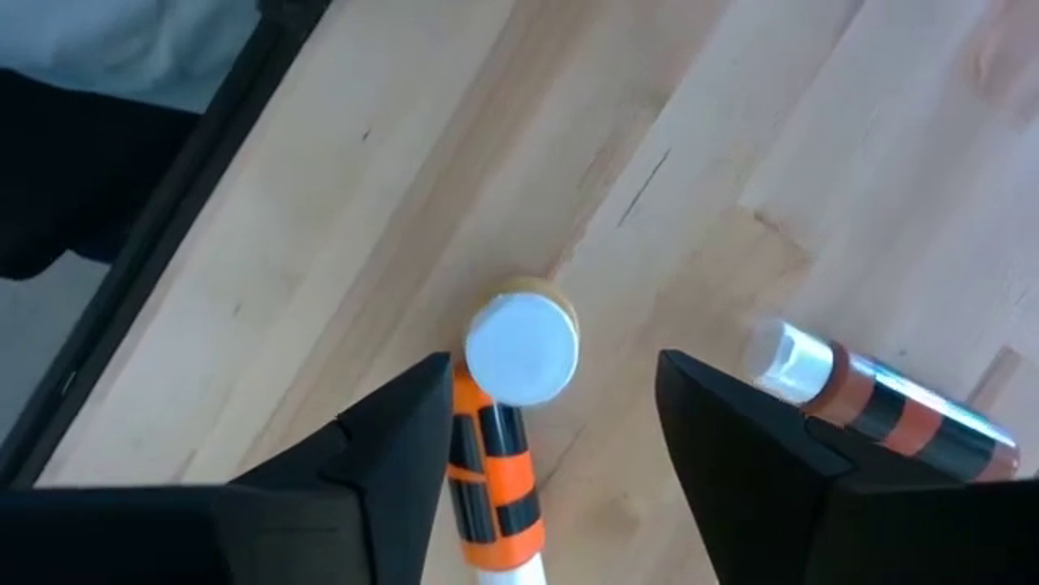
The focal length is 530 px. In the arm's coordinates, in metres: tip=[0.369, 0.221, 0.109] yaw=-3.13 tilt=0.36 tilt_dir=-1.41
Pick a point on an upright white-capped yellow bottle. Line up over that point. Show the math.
Upright white-capped yellow bottle: at (520, 345)
Where the gripper would land: (565, 366)
Offset right in the image ≈ -0.011 m
Offset up in the image ≈ 0.005 m
Image right, in the arm's axes = (cos(yaw), sin(yaw)) = (cos(-3.13), sin(-3.13)) = (-1.000, -0.012)
Image up, in the arm's axes = (-sin(yaw), cos(yaw)) = (0.012, -1.000)
Move = offset right × image right + offset up × image up = -0.011 × (-1.000, -0.012) + 0.005 × (0.012, -1.000) = (0.011, -0.005) m
Goal = tip + move = (0.369, 0.221) + (0.011, -0.005) = (0.380, 0.216) m
Distance to move = √(0.011² + (-0.005)²) = 0.012 m
Lined up before moving (within 0.02 m)? 0.012 < 0.02, so yes
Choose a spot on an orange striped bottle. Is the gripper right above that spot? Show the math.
Orange striped bottle: at (492, 489)
Where the gripper would land: (565, 366)
Offset right in the image ≈ -0.024 m
Offset up in the image ≈ -0.056 m
Image right, in the arm's axes = (cos(yaw), sin(yaw)) = (cos(-3.13), sin(-3.13)) = (-1.000, -0.012)
Image up, in the arm's axes = (-sin(yaw), cos(yaw)) = (0.012, -1.000)
Move = offset right × image right + offset up × image up = -0.024 × (-1.000, -0.012) + (-0.056) × (0.012, -1.000) = (0.023, 0.056) m
Goal = tip + move = (0.369, 0.221) + (0.023, 0.056) = (0.392, 0.277) m
Distance to move = √(0.023² + 0.056²) = 0.061 m
Lined up (within 0.02 m)? 0.061 ≥ 0.02, so no
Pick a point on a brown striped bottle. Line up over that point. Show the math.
Brown striped bottle: at (867, 400)
Where the gripper would land: (565, 366)
Offset right in the image ≈ 0.115 m
Offset up in the image ≈ -0.022 m
Image right, in the arm's axes = (cos(yaw), sin(yaw)) = (cos(-3.13), sin(-3.13)) = (-1.000, -0.012)
Image up, in the arm's axes = (-sin(yaw), cos(yaw)) = (0.012, -1.000)
Move = offset right × image right + offset up × image up = 0.115 × (-1.000, -0.012) + (-0.022) × (0.012, -1.000) = (-0.115, 0.021) m
Goal = tip + move = (0.369, 0.221) + (-0.115, 0.021) = (0.254, 0.242) m
Distance to move = √((-0.115)² + 0.021²) = 0.117 m
Lined up before moving (within 0.02 m)? 0.117 ≥ 0.02, so no
